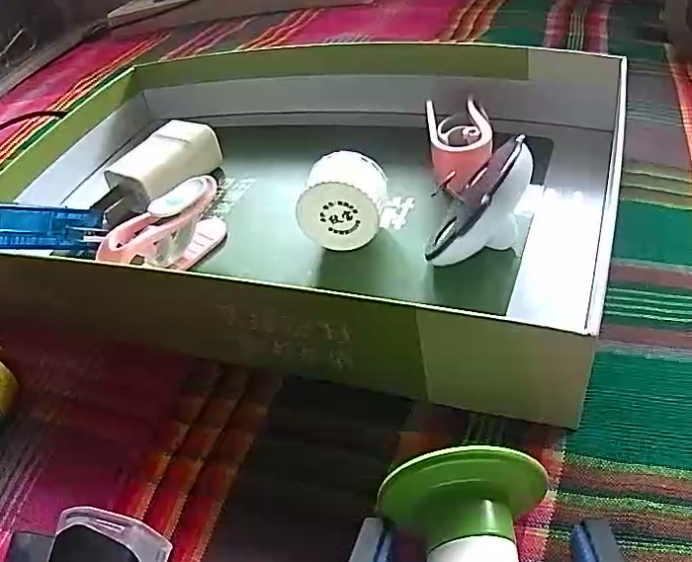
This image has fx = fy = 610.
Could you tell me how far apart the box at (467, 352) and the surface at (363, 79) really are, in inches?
Close to 6.6 in.
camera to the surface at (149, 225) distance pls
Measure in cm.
Its depth is about 19.8 cm.
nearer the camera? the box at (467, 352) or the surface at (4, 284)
The box at (467, 352) sits closer.
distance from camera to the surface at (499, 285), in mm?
176 mm from the camera.
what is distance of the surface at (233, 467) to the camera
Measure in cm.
That's 14.7 cm.
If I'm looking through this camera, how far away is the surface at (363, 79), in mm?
It's 259 mm away.
